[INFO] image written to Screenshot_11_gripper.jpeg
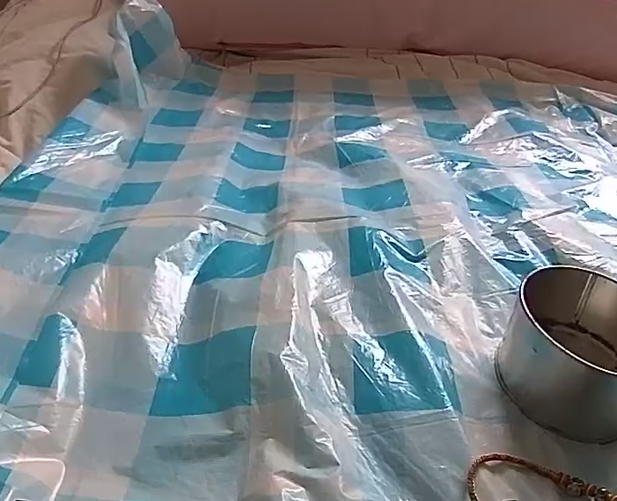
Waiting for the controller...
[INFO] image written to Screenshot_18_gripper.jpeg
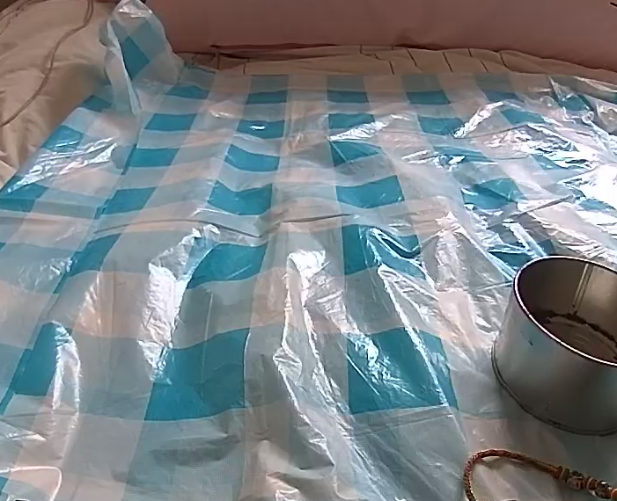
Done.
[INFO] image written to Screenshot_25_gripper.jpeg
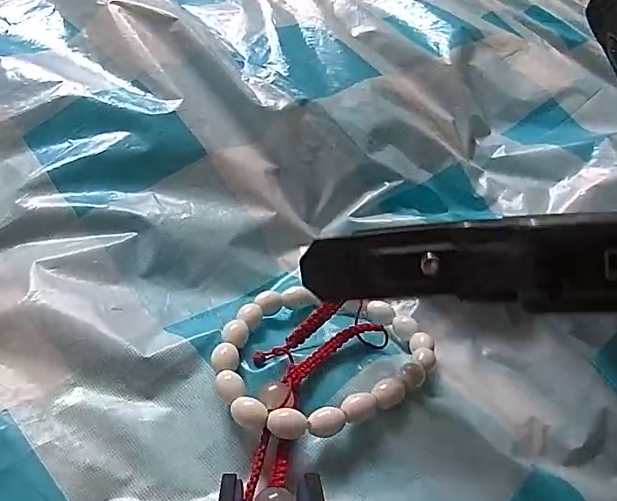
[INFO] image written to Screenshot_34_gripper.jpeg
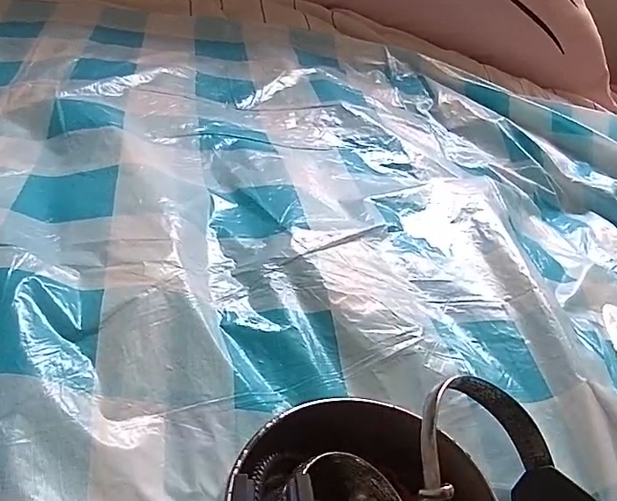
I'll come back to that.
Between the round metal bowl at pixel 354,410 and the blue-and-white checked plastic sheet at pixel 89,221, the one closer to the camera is the round metal bowl.
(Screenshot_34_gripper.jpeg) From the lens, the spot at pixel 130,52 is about 510 millimeters away.
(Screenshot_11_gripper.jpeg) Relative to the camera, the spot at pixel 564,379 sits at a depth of 202 millimeters.
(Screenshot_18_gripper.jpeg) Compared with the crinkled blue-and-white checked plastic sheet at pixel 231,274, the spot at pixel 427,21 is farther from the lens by 481 millimeters.
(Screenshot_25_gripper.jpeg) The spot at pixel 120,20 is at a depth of 239 millimeters.
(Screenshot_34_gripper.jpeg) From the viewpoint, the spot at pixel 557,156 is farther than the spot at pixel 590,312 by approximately 249 millimeters.
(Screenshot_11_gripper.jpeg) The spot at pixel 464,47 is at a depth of 801 millimeters.
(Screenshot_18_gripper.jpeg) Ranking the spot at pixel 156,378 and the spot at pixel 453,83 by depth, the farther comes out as the spot at pixel 453,83.
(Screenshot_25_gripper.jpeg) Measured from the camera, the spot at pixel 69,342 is 149 millimeters away.
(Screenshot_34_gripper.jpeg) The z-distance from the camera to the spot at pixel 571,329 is 300 millimeters.
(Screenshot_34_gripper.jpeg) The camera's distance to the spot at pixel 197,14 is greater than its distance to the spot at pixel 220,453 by 457 millimeters.
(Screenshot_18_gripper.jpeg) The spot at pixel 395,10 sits 788 millimeters from the camera.
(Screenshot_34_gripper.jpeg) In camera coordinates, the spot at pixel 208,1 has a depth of 674 millimeters.
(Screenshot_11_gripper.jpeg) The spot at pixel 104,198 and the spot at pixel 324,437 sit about 273 millimeters from each other.
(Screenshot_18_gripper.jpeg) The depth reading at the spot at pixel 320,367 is 242 millimeters.
